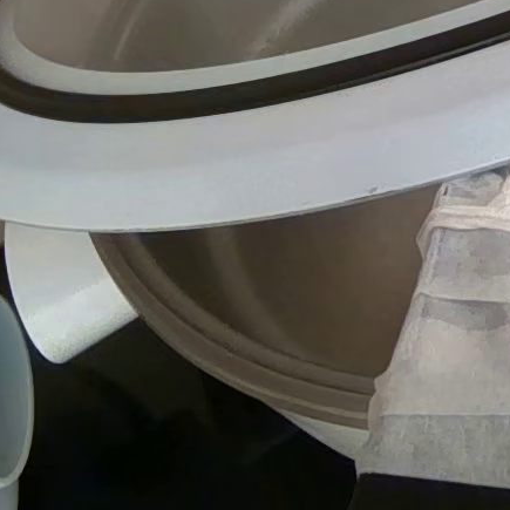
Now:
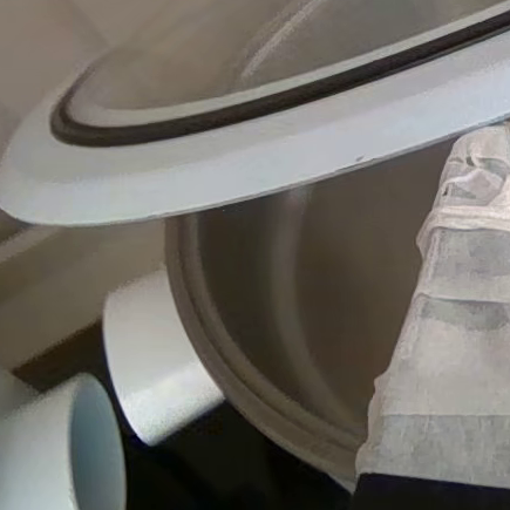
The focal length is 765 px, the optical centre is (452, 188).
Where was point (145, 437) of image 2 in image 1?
[52, 356]
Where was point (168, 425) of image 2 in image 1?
[76, 342]
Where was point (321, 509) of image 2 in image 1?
[259, 439]
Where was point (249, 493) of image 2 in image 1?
[178, 419]
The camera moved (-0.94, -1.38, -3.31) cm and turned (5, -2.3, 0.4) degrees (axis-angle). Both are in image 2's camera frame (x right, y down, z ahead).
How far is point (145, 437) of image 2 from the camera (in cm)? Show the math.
Match in image 1: (52, 356)
Lens distortion: small
With the camera's turn undone = (52, 356) rotated by (-5, 2.3, -0.4) degrees = (83, 426)
Parallax in x = 83 - 145 = -62 px
Pixels from centre = 83 - 452 = -369 px
Depth = (focal length * move right - pixels from centre * move ahead) / parallax = (765 * (-0.94) - (-369) * (-3.31)) / (-62) = (-719.1 - 1221.39) / (-62) = -1940.49 / (-62) = 31.3 cm
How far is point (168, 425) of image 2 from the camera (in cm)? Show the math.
Match in image 1: (76, 342)
Lens distortion: small
With the camera's turn undone = (76, 342) rotated by (-5, 2.3, -0.4) degrees = (107, 412)
Parallax in x = 107 - 168 = -61 px
Pixels from centre = 107 - 452 = -345 px
Depth = (focal length * move right - pixels from centre * move ahead) / parallax = (765 * (-0.94) - (-345) * (-3.31)) / (-61) = (-719.1 - 1141.95) / (-61) = -1861.05 / (-61) = 30.5 cm
